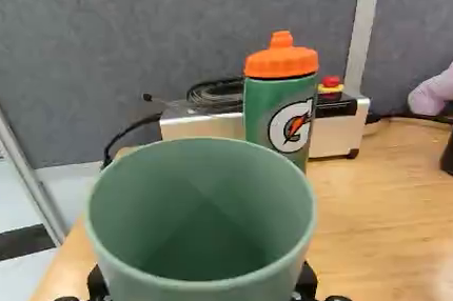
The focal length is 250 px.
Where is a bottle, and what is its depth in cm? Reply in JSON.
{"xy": [280, 82], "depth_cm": 22.5}
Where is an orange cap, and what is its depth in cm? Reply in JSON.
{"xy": [282, 61], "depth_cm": 22.1}
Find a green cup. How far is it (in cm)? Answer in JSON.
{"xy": [200, 224], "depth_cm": 13.0}
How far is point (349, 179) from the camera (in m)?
0.40
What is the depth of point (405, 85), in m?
0.59
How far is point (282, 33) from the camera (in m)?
0.23
